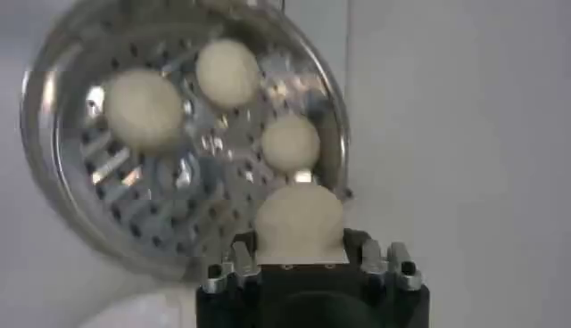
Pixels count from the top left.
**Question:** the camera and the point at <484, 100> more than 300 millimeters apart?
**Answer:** Yes.

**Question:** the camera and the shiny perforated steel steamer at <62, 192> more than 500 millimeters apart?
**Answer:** No.

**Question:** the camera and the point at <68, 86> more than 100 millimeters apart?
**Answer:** Yes.

